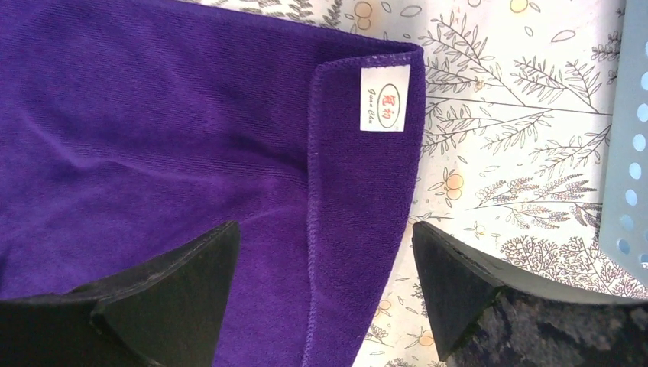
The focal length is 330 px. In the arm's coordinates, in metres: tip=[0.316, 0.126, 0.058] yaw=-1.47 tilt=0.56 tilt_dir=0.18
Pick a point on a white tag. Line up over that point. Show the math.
White tag: pixel (385, 79)
Where the gripper would land: (329, 193)
Offset right in the picture ≈ 0.027 m
Offset up in the picture ≈ 0.063 m
Picture right, in the arm's axes = (cos(yaw), sin(yaw)) = (cos(-1.47), sin(-1.47)) = (0.101, -0.995)
Picture up, in the arm's axes = (-sin(yaw), cos(yaw)) = (0.995, 0.101)
Move = offset right × picture right + offset up × picture up = 0.027 × (0.101, -0.995) + 0.063 × (0.995, 0.101) = (0.065, -0.021) m
Goal = tip + move = (0.316, 0.126) + (0.065, -0.021) = (0.381, 0.105) m
Length of the move = √(0.065² + (-0.021)²) = 0.068 m
Lined up already (within 0.02 m)? 0.068 ≥ 0.02, so no
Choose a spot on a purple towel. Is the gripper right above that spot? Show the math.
Purple towel: pixel (181, 103)
Where the gripper would land: (329, 193)
Offset right in the picture ≈ -0.086 m
Offset up in the picture ≈ 0.050 m
Picture right, in the arm's axes = (cos(yaw), sin(yaw)) = (cos(-1.47), sin(-1.47)) = (0.101, -0.995)
Picture up, in the arm's axes = (-sin(yaw), cos(yaw)) = (0.995, 0.101)
Move = offset right × picture right + offset up × picture up = -0.086 × (0.101, -0.995) + 0.050 × (0.995, 0.101) = (0.041, 0.091) m
Goal = tip + move = (0.316, 0.126) + (0.041, 0.091) = (0.357, 0.217) m
Length of the move = √(0.041² + 0.091²) = 0.100 m
Lined up (within 0.02 m)? 0.100 ≥ 0.02, so no
